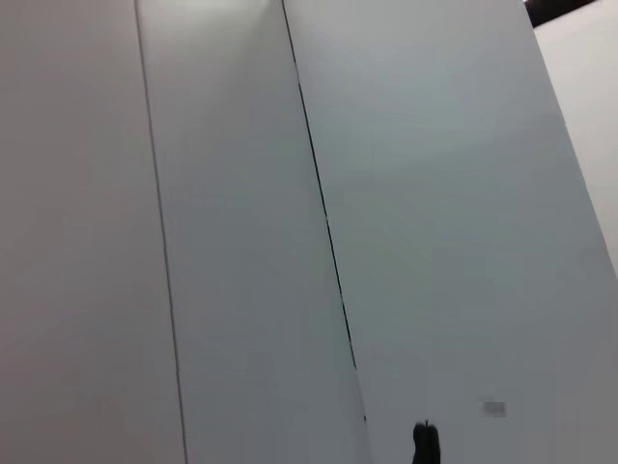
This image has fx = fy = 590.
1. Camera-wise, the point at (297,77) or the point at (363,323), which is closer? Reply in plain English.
Between the point at (297,77) and the point at (363,323), the lens is nearest to the point at (363,323).
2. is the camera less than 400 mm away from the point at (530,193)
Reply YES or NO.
NO
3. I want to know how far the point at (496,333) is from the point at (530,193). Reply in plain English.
Taking depth into account, the point at (496,333) and the point at (530,193) are 216 mm apart.
